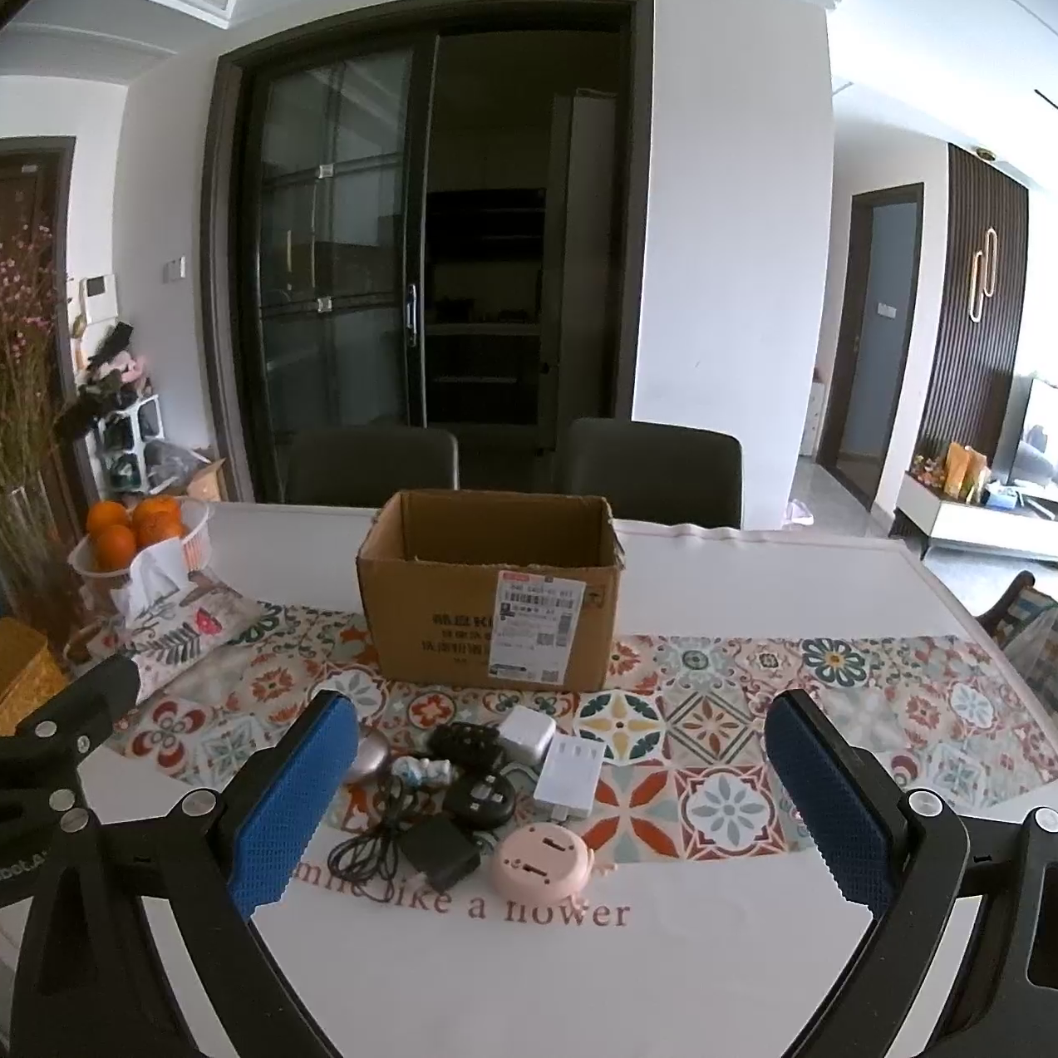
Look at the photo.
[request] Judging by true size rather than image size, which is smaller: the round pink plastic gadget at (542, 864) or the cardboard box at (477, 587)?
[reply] the round pink plastic gadget
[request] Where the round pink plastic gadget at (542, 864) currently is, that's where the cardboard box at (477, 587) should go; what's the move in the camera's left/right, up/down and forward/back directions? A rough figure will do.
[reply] 0.06 m to the right / 0.19 m down / 0.13 m back
